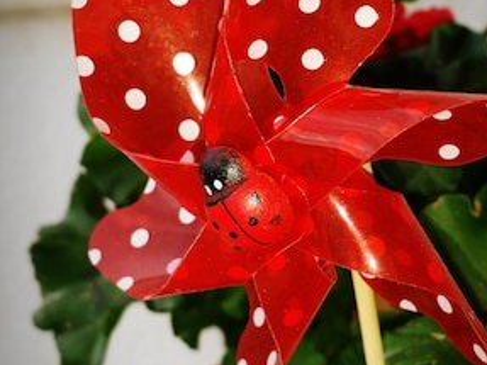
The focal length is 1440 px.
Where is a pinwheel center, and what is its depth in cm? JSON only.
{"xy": [245, 202], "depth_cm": 31.4}
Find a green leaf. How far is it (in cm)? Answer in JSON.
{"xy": [75, 284], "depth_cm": 47.1}
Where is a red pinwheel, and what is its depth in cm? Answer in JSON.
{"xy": [277, 134], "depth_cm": 32.1}
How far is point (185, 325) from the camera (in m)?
0.46
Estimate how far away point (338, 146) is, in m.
0.31
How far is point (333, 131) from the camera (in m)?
0.31
